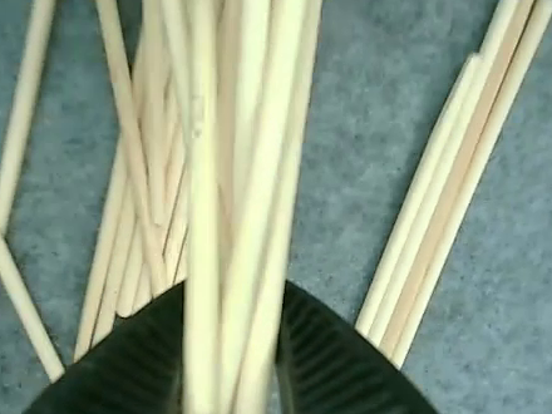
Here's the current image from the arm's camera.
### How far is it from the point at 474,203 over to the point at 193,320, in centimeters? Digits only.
12.6

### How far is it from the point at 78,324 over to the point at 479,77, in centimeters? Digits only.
15.9

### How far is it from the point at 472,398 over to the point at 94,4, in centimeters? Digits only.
19.2

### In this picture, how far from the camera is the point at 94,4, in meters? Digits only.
0.172

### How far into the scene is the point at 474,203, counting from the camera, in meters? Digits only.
0.198

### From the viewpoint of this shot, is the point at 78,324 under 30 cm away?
yes

